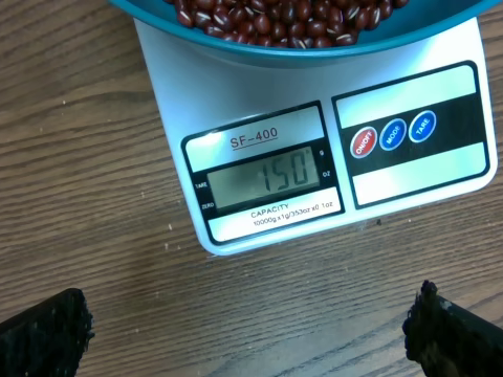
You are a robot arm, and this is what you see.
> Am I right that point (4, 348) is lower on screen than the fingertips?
Yes.
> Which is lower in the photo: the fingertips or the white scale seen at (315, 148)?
In the photo, the fingertips appear lower than the white scale seen at (315, 148).
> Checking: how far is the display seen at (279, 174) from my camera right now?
The z-distance from the camera to the display seen at (279, 174) is 16.4 centimetres.
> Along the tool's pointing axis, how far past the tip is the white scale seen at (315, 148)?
The along-axis distance from the fingertips to the white scale works out to 8.4 centimetres.
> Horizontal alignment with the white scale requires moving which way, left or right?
To bring the tool in line with the white scale, nudge it right.
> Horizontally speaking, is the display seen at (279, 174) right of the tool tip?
yes
